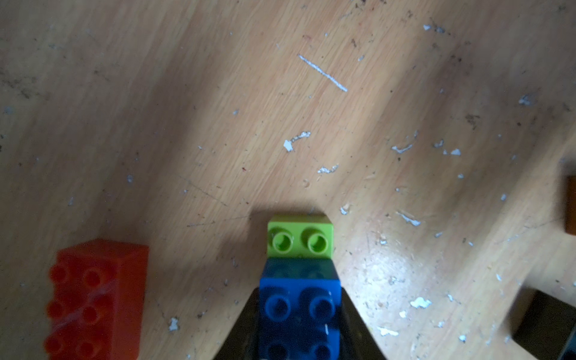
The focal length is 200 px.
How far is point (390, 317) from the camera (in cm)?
11.5
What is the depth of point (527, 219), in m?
0.114
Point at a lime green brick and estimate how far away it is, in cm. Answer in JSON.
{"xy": [301, 235], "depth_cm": 9.2}
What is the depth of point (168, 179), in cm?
11.0
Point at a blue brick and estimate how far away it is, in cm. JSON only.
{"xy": [301, 289], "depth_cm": 7.4}
